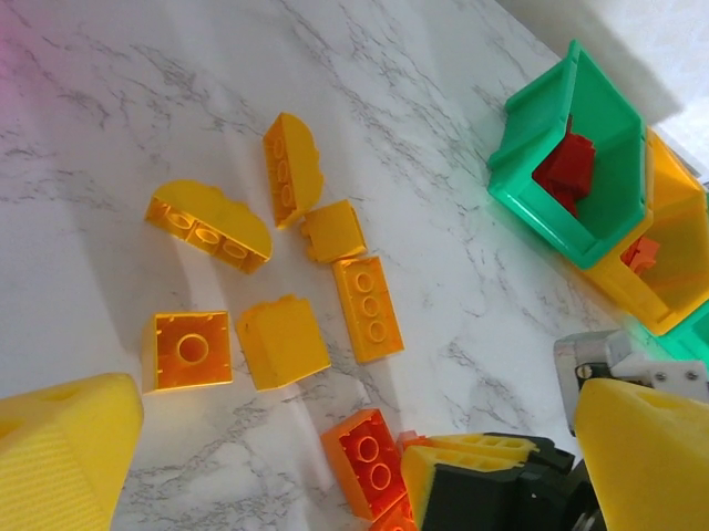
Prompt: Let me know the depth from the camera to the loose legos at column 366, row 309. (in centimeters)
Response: In this image, the depth of the loose legos at column 366, row 309 is roughly 27.6 centimetres.

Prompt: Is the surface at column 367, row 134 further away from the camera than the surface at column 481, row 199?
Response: No

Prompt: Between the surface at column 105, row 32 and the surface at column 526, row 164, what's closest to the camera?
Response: For the surface at column 105, row 32 versus the surface at column 526, row 164, closer to the camera is the surface at column 105, row 32.

